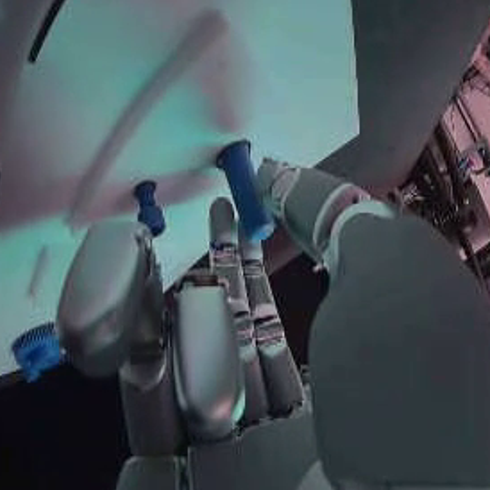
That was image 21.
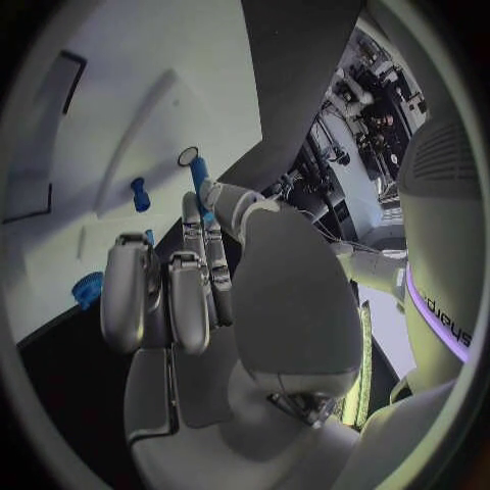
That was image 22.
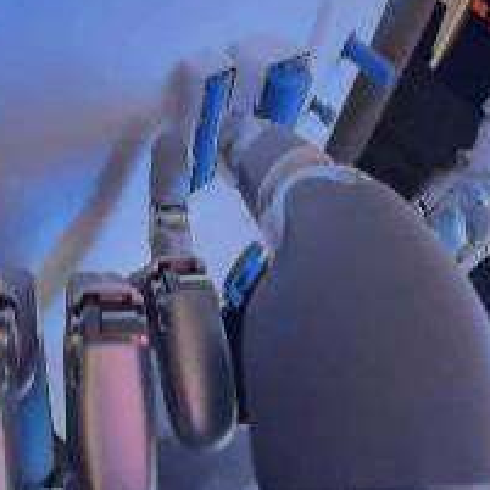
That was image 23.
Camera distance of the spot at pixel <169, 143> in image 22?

~8.7 cm

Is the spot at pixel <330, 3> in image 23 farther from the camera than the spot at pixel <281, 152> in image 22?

no

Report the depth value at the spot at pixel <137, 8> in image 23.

~9.2 cm

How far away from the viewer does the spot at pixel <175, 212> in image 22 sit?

~20.3 cm

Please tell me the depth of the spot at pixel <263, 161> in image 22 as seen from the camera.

~29.4 cm

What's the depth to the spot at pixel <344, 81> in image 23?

~30.9 cm

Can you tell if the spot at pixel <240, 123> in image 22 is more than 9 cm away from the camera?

yes

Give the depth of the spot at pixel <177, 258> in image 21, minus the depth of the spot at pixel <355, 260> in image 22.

-15.0 cm

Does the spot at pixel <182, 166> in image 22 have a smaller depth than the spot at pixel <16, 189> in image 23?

no

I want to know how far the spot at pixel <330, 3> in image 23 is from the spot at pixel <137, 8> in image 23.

~14.9 cm

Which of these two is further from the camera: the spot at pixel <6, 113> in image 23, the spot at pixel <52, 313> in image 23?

the spot at pixel <52, 313> in image 23

